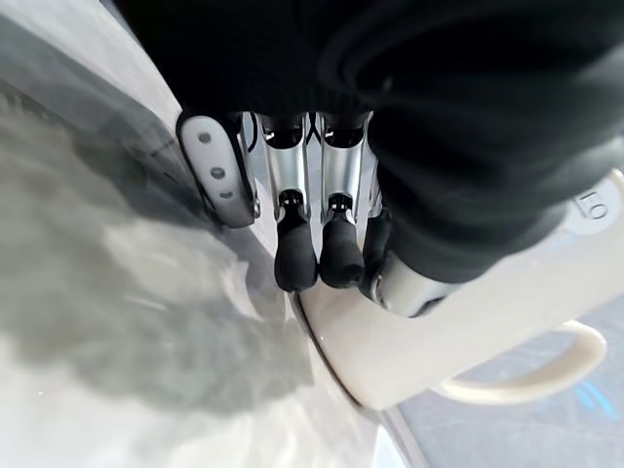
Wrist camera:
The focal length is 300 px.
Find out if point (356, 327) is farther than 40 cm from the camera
No.
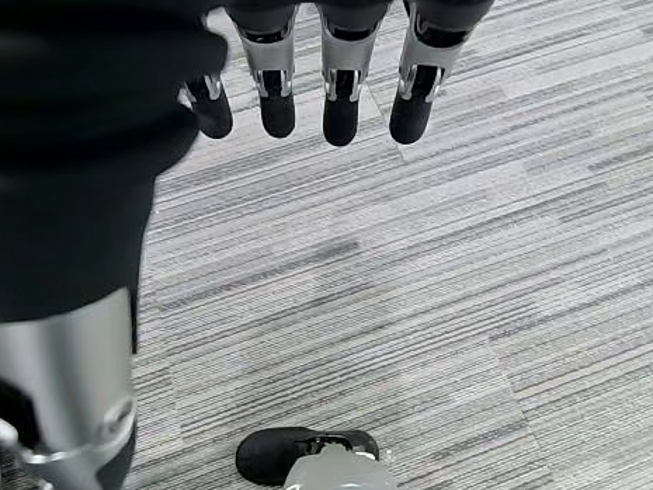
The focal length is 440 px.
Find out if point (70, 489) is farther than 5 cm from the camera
Yes.
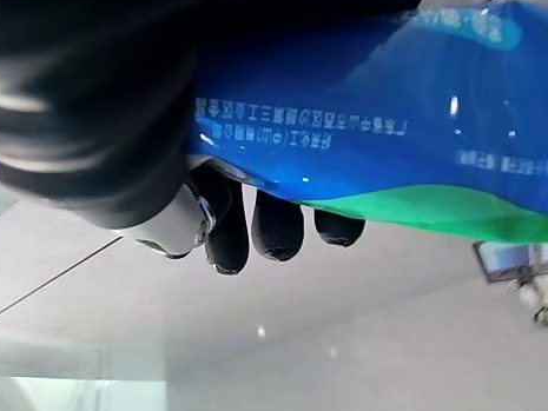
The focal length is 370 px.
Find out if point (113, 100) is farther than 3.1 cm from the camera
Yes.
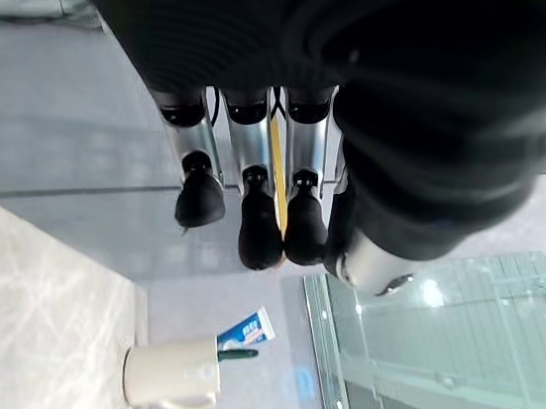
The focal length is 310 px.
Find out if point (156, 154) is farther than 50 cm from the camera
Yes.
